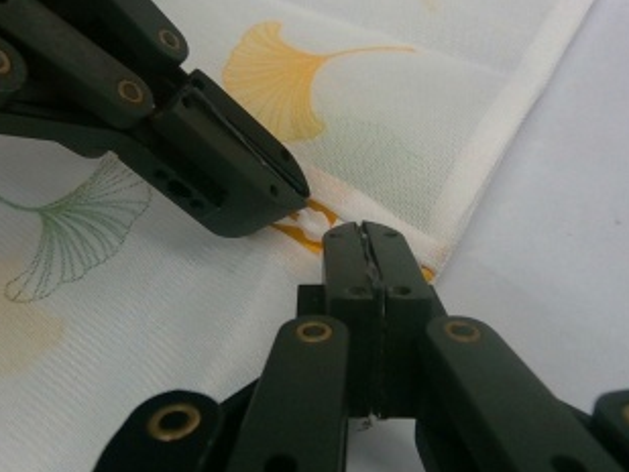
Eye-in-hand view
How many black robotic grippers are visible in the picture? Two black robotic grippers are visible.
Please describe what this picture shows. The picture shows black robotic gripper parts meeting at a small orange and white detail on pale fabric printed with fan-shaped leaves, which rests on a plain light surface.
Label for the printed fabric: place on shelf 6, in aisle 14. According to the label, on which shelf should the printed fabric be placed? The printed fabric should be placed on shelf 6.
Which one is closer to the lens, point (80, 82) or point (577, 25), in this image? point (80, 82)
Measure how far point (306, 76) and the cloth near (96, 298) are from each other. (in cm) 9.2
